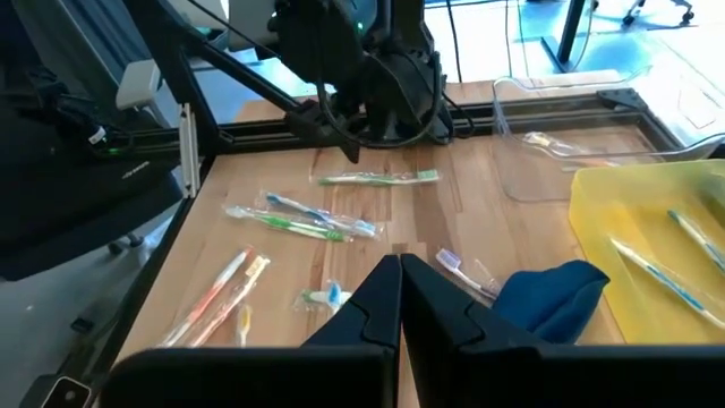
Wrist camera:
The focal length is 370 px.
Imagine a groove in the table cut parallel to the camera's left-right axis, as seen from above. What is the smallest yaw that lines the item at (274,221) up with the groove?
approx. 22°
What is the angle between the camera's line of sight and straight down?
approx. 44°
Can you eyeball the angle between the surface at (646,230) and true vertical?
approx. 90°
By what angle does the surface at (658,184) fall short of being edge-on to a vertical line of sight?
approx. 14°
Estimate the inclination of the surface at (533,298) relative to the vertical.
approx. 64°
